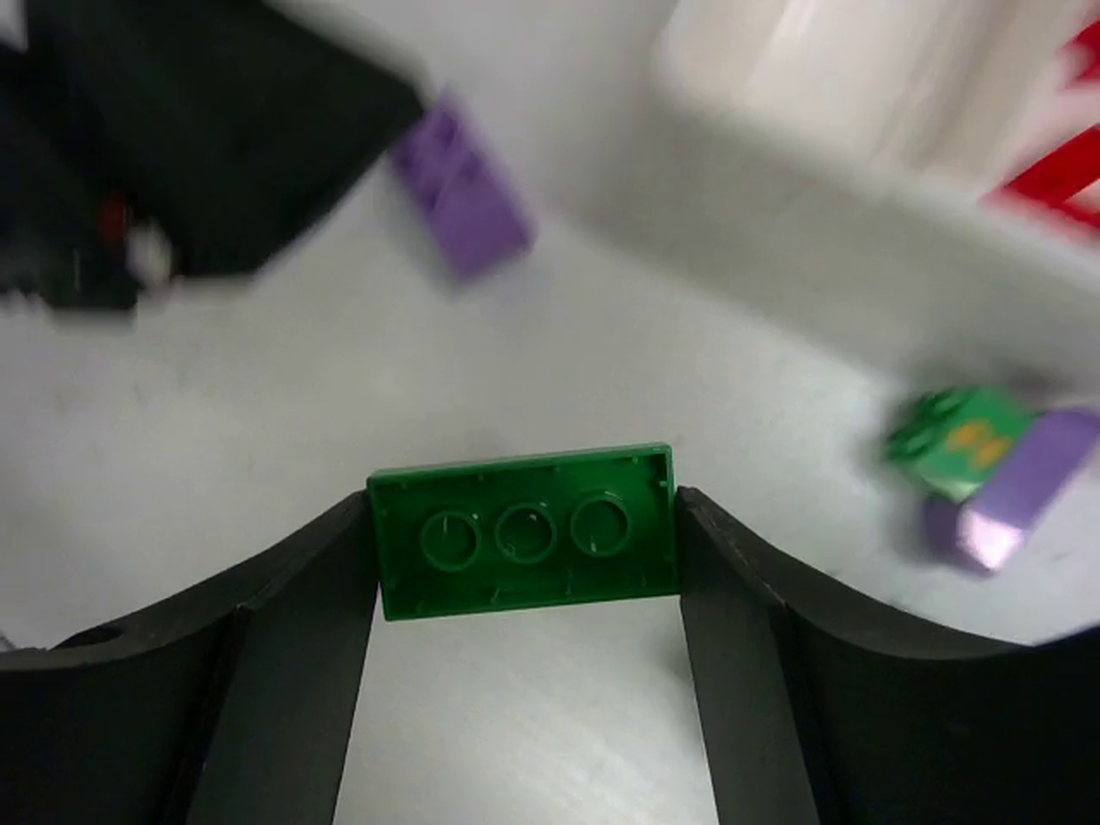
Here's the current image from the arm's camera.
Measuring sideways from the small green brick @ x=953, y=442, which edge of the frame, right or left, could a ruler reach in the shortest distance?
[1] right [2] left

[1]

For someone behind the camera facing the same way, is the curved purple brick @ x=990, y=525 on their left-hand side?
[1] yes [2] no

[2]

